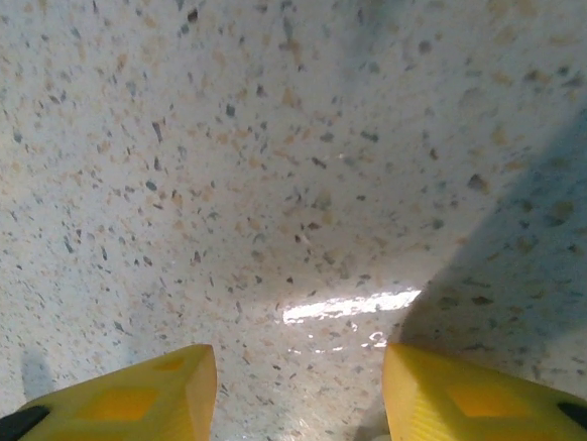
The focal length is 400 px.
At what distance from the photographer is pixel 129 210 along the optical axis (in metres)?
0.110

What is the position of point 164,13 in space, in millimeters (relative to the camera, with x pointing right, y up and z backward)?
(-27, 44, -83)

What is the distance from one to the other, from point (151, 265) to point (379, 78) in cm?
8.2

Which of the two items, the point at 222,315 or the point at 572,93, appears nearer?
the point at 572,93

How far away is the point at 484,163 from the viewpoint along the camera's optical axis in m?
0.069

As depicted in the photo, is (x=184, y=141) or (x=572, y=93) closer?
(x=572, y=93)

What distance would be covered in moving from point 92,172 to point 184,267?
0.038 metres

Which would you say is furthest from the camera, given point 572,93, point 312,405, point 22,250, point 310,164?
point 22,250

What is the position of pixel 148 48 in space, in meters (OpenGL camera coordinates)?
(-0.033, 0.039, -0.088)

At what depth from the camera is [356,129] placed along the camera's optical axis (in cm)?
7.6

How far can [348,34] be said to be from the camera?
2.76 inches

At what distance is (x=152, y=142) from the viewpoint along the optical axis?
0.098 metres

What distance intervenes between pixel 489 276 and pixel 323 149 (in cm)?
4.1

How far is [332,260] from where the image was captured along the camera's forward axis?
90mm

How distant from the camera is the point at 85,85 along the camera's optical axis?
0.099m

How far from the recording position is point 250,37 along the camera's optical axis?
77 millimetres

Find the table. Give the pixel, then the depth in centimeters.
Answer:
[271, 123], 8.3 centimeters

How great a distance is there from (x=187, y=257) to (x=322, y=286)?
39 millimetres
